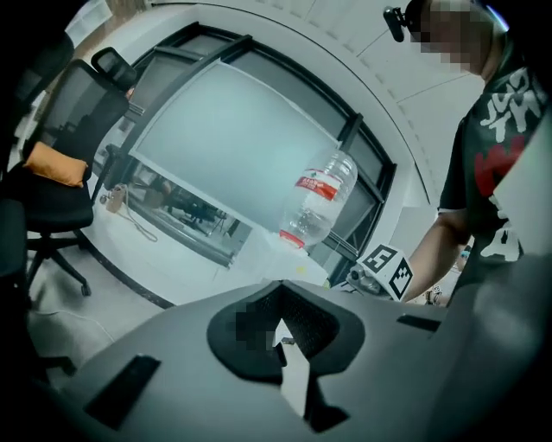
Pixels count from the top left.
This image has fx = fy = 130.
Could you estimate how far the spot at (185, 137) is from the camera? A rough figure will do.
Answer: approx. 84 centimetres
how far between the spot at (185, 137) and the spot at (333, 280)
A rough figure will do.
Answer: approx. 220 centimetres
what is distance between the spot at (239, 192) and the spot at (245, 163)
A rough figure will do.
Answer: approx. 25 centimetres
Estimate the distance from the camera to the spot at (175, 272). A rough figure will do.
Answer: approx. 68 centimetres
Estimate depth: the spot at (239, 192). A rough figure will do.
Answer: approx. 105 centimetres
